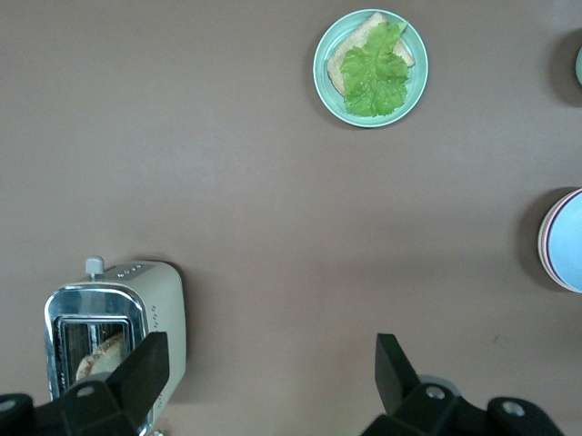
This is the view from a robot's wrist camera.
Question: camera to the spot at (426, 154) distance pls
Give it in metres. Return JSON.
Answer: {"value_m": 0.647}

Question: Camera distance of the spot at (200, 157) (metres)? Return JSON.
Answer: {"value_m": 0.654}

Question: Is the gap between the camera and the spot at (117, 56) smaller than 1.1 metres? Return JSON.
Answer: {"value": true}

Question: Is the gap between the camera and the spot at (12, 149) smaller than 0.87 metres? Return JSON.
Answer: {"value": true}

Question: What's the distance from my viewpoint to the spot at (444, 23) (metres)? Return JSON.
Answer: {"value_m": 0.622}

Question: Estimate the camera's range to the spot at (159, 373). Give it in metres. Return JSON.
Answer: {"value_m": 0.144}

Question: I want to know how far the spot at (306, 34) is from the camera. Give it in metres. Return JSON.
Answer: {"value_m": 0.628}

